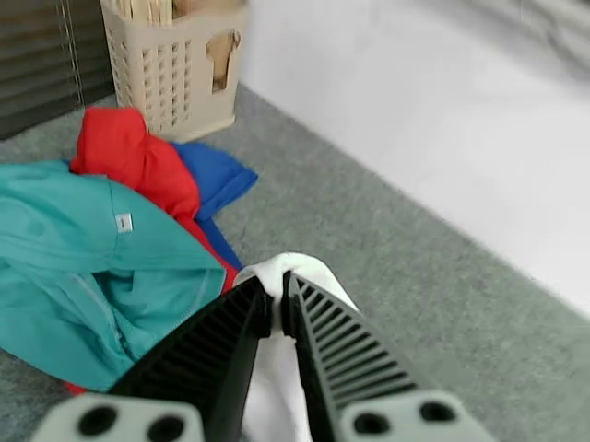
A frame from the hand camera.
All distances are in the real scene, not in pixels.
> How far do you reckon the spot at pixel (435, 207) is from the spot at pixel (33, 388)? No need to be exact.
0.45 m
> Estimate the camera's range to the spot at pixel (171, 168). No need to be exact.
0.44 m
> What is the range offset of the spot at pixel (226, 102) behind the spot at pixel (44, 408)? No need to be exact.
0.23 m
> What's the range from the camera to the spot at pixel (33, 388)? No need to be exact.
0.31 m
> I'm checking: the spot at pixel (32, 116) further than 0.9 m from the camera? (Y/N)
N
